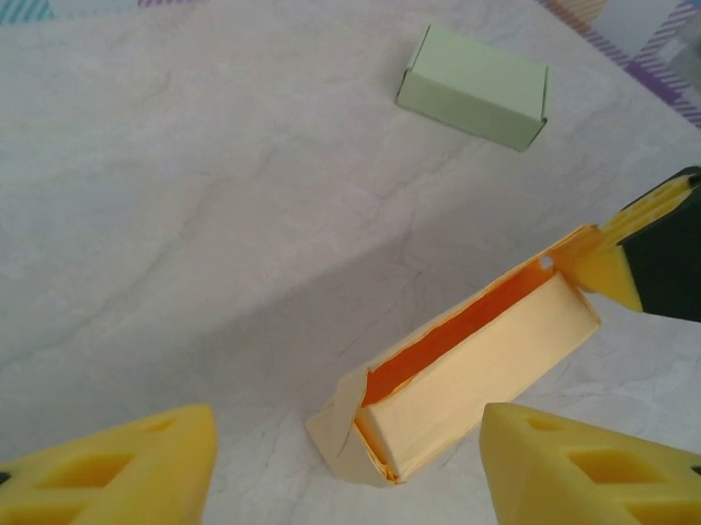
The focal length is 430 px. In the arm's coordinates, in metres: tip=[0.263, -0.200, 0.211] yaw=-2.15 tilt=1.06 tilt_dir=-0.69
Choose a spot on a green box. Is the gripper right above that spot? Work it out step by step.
Green box: pixel (483, 90)
Where the gripper would land: (283, 505)
Gap right in the image ≈ 0.171 m
Gap up in the image ≈ 0.367 m
Image right, in the arm's axes = (cos(yaw), sin(yaw)) = (cos(-2.15), sin(-2.15)) = (-0.547, -0.837)
Image up, in the arm's axes = (-sin(yaw), cos(yaw)) = (0.837, -0.547)
Move = gap right × image right + gap up × image up = 0.171 × (-0.547, -0.837) + 0.367 × (0.837, -0.547) = (0.214, -0.344) m
Goal = tip + move = (0.263, -0.200) + (0.214, -0.344) = (0.477, -0.544) m
Length of the move = √(0.214² + (-0.344)²) = 0.405 m
Lined up (within 0.02 m)? 0.405 ≥ 0.02, so no
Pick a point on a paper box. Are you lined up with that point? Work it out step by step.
Paper box: pixel (402, 407)
Where the gripper would land: (283, 505)
Gap right in the image ≈ 0.041 m
Gap up in the image ≈ 0.029 m
Image right, in the arm's axes = (cos(yaw), sin(yaw)) = (cos(-2.15), sin(-2.15)) = (-0.547, -0.837)
Image up, in the arm's axes = (-sin(yaw), cos(yaw)) = (0.837, -0.547)
Move = gap right × image right + gap up × image up = 0.041 × (-0.547, -0.837) + 0.029 × (0.837, -0.547) = (0.002, -0.050) m
Goal = tip + move = (0.263, -0.200) + (0.002, -0.050) = (0.265, -0.250) m
Length of the move = √(0.002² + (-0.050)²) = 0.050 m
Lined up (within 0.02 m)? 0.050 ≥ 0.02, so no
